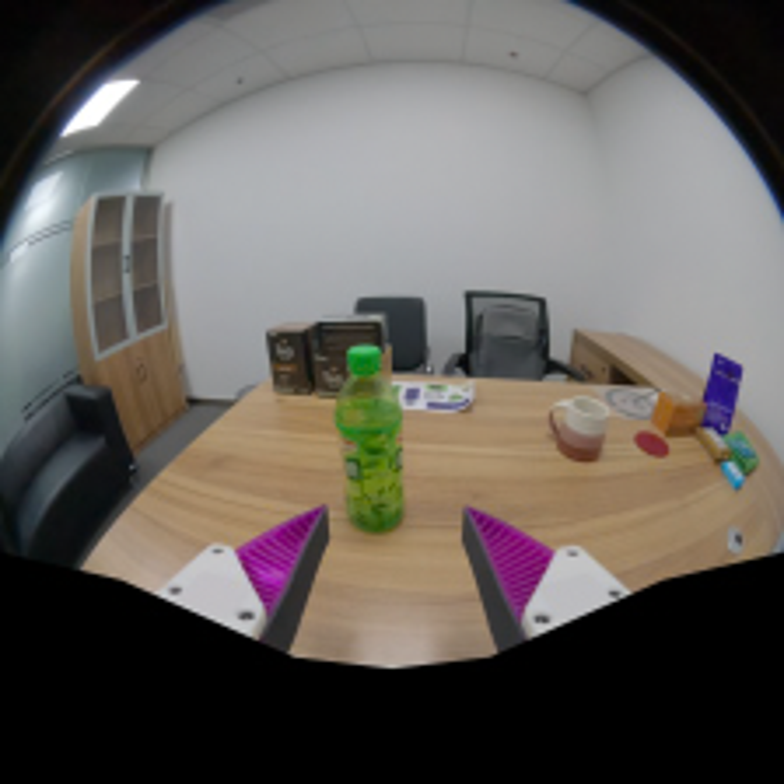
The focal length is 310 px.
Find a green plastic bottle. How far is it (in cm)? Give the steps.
Pixel: (369, 446)
Edge pixels: (341, 438), (401, 436)
Size in pixels = sqrt((401 - 341)^2 + (438 - 436)^2) = 60 px
Real size ≈ 5.4 cm
Distance from the camera = focal length * real size / size in pixels = 310 * 5.4 / 60 = 27.9 cm
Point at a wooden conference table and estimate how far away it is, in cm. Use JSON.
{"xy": [421, 579], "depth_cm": 25.8}
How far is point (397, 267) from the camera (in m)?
1.666
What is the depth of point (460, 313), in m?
1.713
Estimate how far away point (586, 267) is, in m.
1.466
